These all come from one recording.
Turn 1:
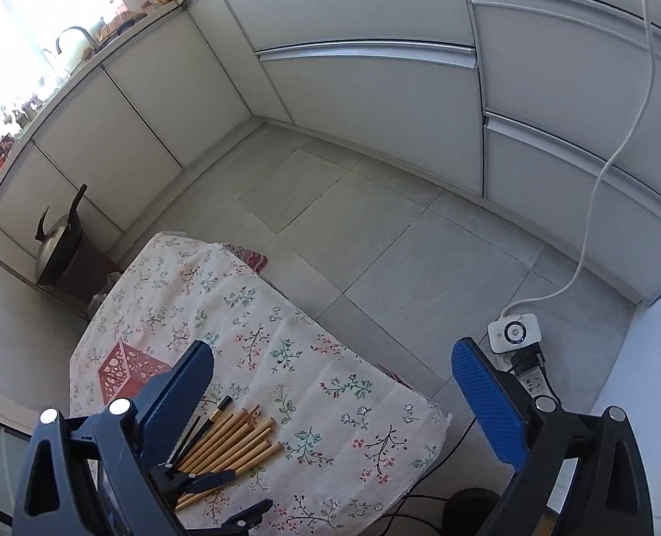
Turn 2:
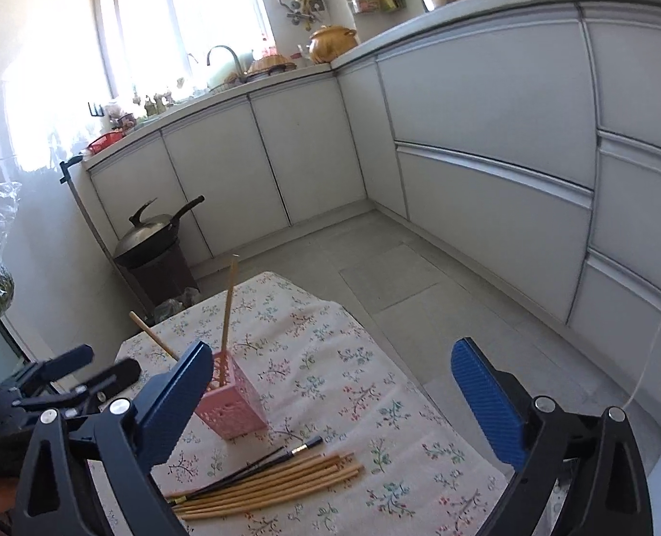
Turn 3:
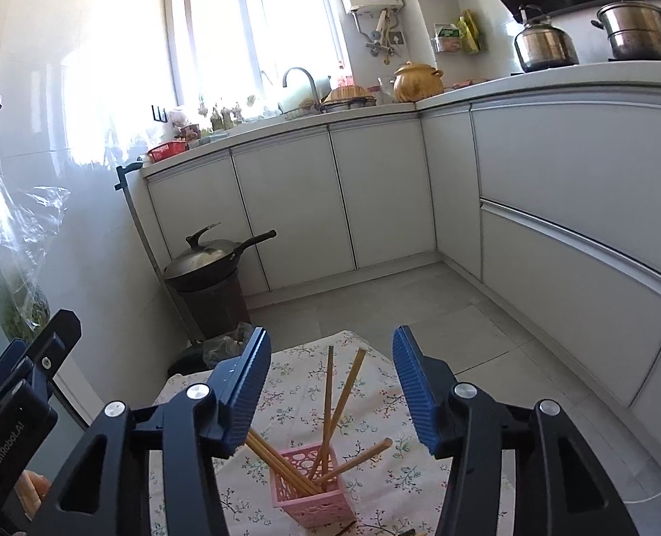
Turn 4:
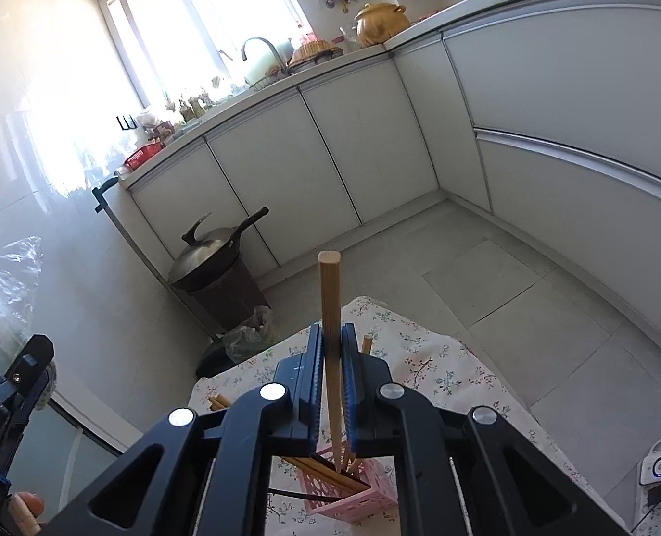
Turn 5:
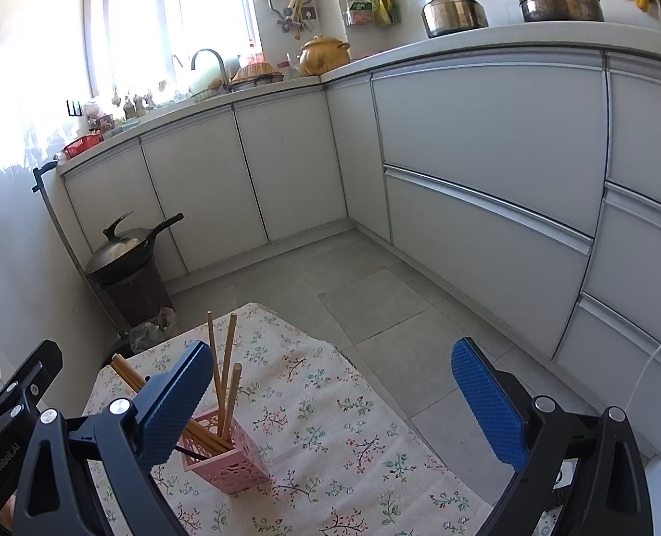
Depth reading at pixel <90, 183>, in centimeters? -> Estimated at 89.1cm.
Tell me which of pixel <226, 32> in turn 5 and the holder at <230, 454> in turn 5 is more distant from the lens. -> I'd go with pixel <226, 32> in turn 5.
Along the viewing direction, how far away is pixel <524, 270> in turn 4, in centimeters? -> It's about 79.3cm away.
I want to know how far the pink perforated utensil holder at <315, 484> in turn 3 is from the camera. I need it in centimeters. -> Roughly 28.4cm.
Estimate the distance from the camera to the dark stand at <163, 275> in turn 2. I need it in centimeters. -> It's 102.5cm away.
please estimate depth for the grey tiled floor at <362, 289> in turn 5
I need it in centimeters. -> Somewhere near 109.0cm.
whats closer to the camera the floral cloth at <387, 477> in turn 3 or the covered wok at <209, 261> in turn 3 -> The closer one is the floral cloth.
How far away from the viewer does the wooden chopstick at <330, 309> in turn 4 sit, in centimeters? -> Around 10.6cm.
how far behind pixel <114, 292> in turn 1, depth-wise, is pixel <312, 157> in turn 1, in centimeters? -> It's 45.6cm farther away.
